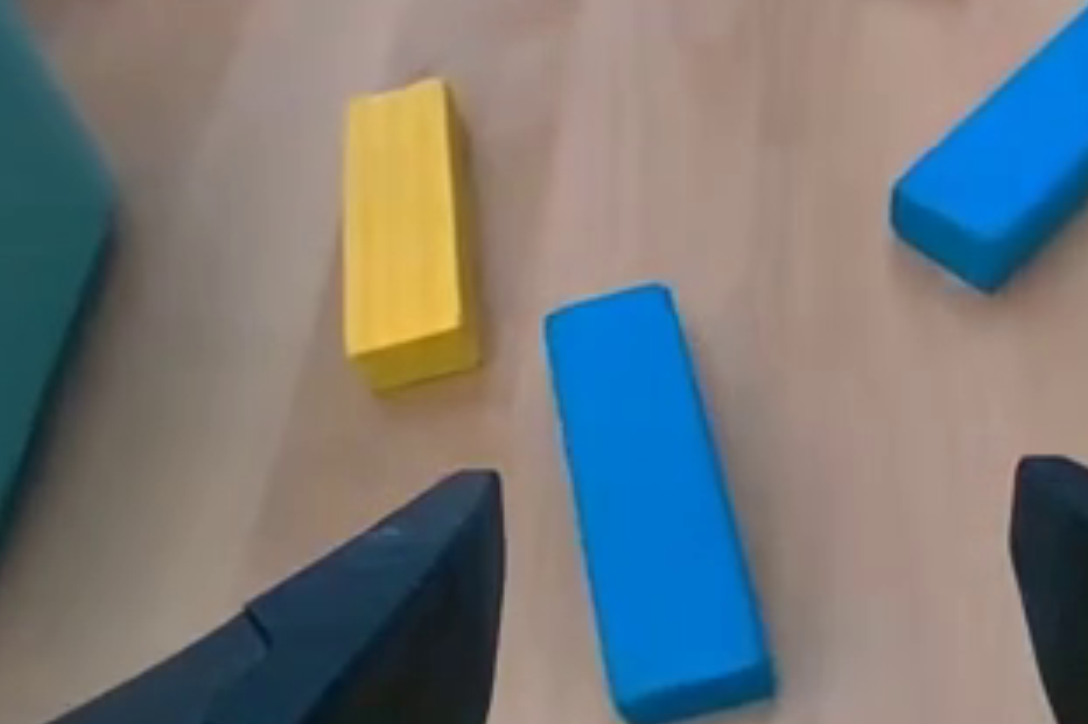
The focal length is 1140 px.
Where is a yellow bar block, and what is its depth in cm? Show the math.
Position in the image: (407, 211)
Edge pixels: (345, 238), (470, 230)
Apparent size = sqrt((470 - 345)**2 + (238 - 230)**2) = 125 px
Real size ~ 2.6 cm
Depth = focal length * real size / apparent size = 1140 * 2.6 / 125 = 23.7 cm
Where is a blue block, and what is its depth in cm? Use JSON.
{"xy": [1016, 169], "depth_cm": 20.9}
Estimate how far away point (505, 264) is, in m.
0.24
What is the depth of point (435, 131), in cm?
24.5
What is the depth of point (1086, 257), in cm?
21.2
